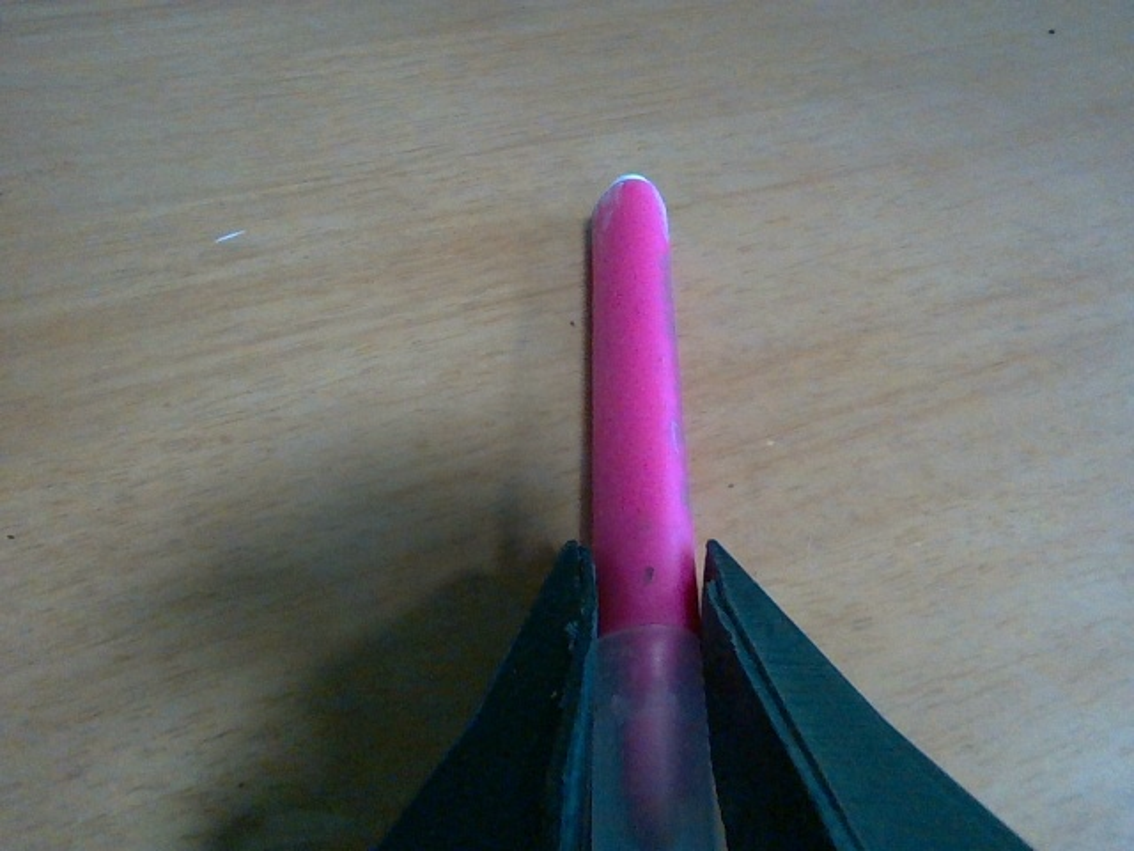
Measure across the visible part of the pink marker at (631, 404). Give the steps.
Actual size ≈ 1.5 cm
Endpoints: (591, 407), (680, 402)
Size in the image = √((680 − 591)² + (407 − 402)²) = 89 px
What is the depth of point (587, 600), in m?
0.09
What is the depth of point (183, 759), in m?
0.09
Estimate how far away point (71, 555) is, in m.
0.11
